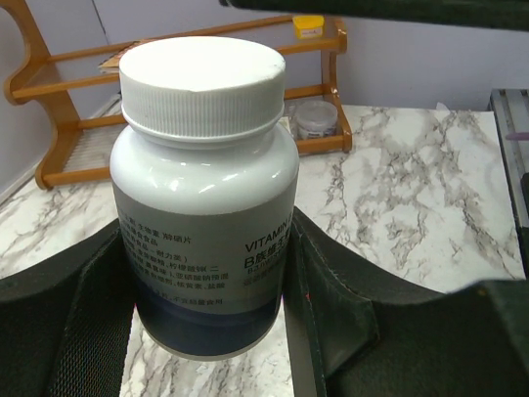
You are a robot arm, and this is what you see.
Measured point to point, the white cap located at 195,89 and the bottle located at 203,162 are 2 centimetres apart.
Measured across, the bottle located at 203,162 comes to 4 centimetres.
A ruler laid along the bottle located at 203,162 would read about 9 centimetres.
